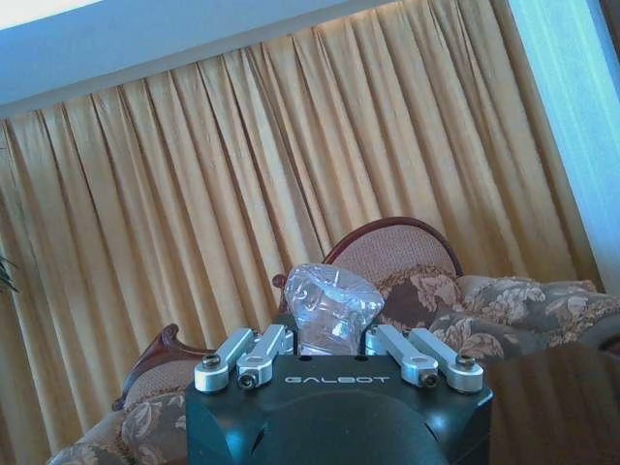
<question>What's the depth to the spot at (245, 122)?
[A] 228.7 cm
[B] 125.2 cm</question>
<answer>[A] 228.7 cm</answer>
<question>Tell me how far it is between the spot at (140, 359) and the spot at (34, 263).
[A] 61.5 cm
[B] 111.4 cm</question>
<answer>[B] 111.4 cm</answer>
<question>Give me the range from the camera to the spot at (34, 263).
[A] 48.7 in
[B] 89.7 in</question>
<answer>[B] 89.7 in</answer>
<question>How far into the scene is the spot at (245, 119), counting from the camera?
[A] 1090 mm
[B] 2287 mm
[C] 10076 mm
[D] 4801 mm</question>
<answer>[B] 2287 mm</answer>
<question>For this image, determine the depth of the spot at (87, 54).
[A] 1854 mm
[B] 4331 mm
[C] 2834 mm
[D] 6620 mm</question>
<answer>[A] 1854 mm</answer>
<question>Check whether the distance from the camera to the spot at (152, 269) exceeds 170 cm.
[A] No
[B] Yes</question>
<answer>[B] Yes</answer>
